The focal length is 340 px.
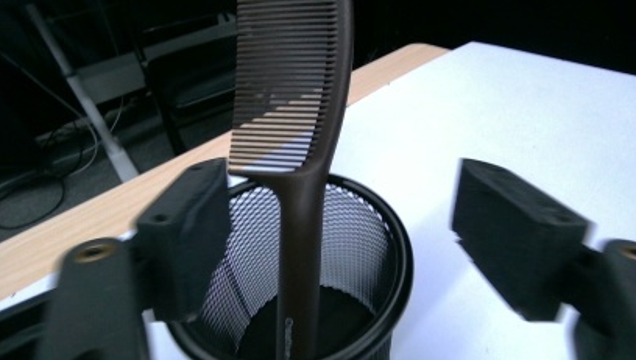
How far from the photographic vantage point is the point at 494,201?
78mm

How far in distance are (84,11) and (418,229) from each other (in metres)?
1.59

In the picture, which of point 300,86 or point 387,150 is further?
point 387,150

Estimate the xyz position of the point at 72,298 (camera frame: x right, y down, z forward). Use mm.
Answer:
(-42, 20, 57)

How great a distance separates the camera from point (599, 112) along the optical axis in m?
0.34

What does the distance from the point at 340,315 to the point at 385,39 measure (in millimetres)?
1350

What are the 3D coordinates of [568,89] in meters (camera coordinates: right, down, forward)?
(0.285, -0.103, 0.380)

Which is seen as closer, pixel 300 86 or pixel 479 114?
pixel 300 86

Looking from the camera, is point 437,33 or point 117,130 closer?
point 437,33

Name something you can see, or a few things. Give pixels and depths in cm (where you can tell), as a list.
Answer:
- cup [356,251]: 17.1 cm
- comb [296,150]

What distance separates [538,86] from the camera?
1.285 ft

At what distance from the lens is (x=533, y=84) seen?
15.53 inches

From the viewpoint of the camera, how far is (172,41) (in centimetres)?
133.9

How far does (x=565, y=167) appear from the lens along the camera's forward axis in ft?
0.94

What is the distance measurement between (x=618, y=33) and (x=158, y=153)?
5.259 ft

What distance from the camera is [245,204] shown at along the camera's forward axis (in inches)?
6.07

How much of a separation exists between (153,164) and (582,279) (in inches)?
61.59

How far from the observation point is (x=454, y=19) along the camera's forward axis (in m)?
1.16
